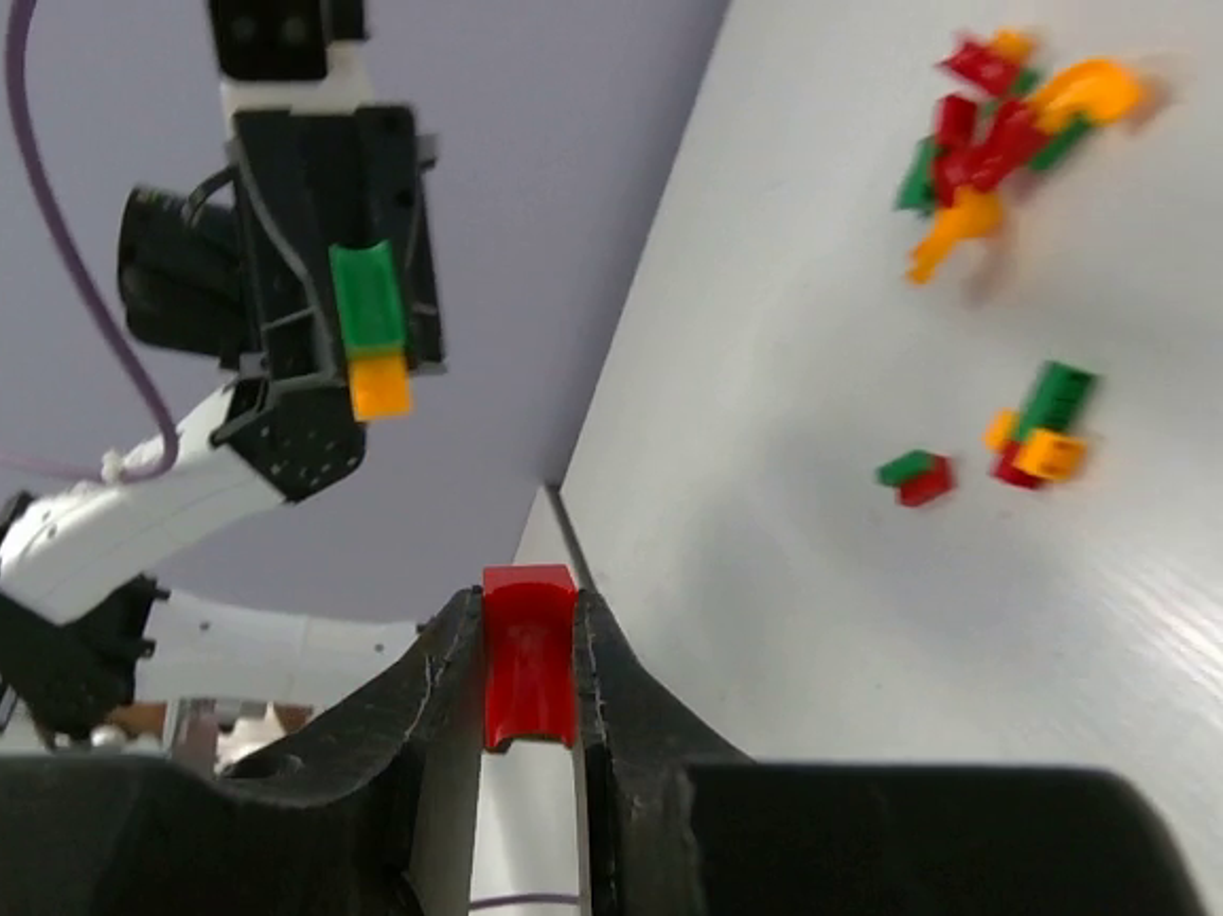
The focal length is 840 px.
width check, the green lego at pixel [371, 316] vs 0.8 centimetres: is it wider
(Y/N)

Y

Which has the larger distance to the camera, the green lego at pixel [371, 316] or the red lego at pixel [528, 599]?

green lego

